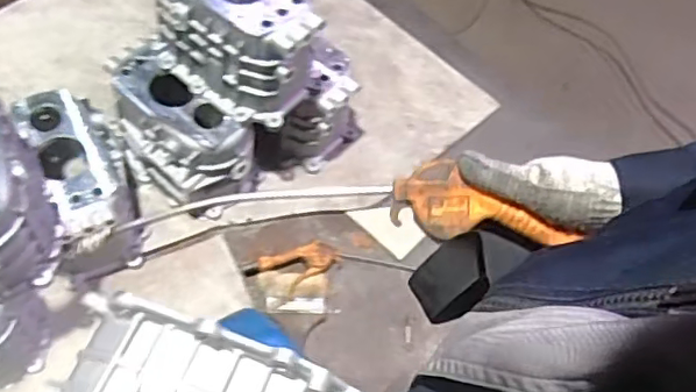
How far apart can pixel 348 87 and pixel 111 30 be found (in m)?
0.539

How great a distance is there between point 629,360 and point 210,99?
2.843ft

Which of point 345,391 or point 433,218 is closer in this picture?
point 433,218

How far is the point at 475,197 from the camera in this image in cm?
46.4

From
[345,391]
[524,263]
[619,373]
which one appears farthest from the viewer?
[345,391]

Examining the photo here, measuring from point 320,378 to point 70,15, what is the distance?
103.1cm

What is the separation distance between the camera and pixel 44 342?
88.7cm

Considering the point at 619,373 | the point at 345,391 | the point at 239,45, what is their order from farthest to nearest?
the point at 239,45 > the point at 345,391 > the point at 619,373

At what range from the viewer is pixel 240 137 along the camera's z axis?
963 millimetres

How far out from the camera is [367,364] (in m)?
0.952

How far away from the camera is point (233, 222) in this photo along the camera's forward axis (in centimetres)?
105.9

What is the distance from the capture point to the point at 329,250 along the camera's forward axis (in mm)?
1058

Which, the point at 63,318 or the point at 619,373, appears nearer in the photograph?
the point at 619,373

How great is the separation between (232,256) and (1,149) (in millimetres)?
392

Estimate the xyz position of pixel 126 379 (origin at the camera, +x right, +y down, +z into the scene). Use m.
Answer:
(-0.185, 0.153, 0.516)

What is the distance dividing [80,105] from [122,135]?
123mm

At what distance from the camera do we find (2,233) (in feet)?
2.219

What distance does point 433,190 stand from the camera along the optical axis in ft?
1.529

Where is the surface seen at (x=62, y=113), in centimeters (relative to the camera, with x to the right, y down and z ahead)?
(-43.1, -12.5, 94.6)

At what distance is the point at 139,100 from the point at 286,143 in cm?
25.4

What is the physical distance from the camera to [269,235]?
41.31 inches

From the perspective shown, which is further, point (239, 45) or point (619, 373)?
point (239, 45)

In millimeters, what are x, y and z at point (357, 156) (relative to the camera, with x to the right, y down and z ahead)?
(12, -67, 1152)
